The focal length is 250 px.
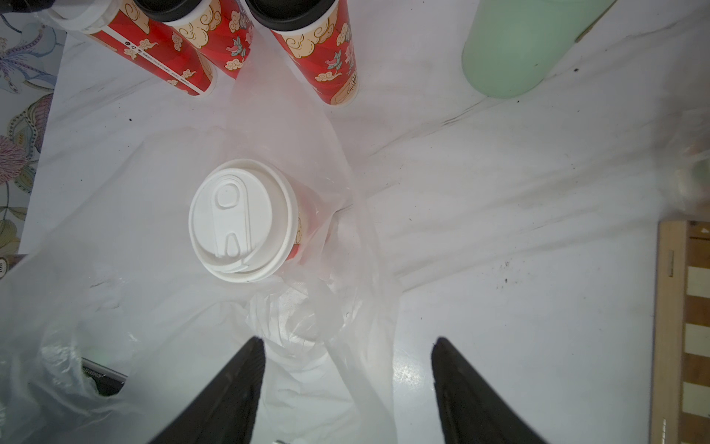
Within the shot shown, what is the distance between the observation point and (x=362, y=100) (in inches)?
14.00

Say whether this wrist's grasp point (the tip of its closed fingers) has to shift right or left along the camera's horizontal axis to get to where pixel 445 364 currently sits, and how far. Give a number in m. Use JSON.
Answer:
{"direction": "right", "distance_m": 0.033}

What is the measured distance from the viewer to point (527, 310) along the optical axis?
0.292 meters

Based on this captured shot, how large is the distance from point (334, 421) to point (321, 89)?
0.402m

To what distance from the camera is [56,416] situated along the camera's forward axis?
1.359 ft

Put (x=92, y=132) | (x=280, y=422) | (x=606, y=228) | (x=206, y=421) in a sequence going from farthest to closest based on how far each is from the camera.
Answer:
(x=92, y=132), (x=280, y=422), (x=606, y=228), (x=206, y=421)

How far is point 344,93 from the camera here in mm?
327

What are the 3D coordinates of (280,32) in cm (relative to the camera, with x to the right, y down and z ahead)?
(-5.7, -14.5, 21.4)

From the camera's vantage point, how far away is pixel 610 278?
0.277m

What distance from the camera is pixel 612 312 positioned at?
275mm

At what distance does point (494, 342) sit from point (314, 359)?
0.749 ft

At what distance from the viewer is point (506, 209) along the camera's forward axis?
0.305m

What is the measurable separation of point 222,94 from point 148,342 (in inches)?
15.42

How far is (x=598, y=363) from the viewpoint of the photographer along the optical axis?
0.274 meters

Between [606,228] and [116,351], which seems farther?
[116,351]

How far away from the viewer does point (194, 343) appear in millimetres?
379

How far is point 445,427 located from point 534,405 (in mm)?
300

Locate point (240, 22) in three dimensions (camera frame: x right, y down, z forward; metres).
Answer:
(-0.119, -0.200, 0.278)

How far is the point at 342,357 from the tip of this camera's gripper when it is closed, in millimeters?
269

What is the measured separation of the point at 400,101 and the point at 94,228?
1.832ft

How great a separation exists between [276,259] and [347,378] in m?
0.233

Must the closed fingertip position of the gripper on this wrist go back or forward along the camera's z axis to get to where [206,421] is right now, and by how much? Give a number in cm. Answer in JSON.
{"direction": "back", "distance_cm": 3.5}

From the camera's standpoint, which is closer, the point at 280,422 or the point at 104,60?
the point at 280,422

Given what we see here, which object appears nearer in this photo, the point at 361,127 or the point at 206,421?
the point at 206,421

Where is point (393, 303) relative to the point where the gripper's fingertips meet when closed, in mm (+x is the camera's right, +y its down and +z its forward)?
(60, 60, 229)

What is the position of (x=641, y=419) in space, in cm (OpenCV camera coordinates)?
(31.1, 20.3, 26.3)

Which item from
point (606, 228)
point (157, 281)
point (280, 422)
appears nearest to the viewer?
point (606, 228)
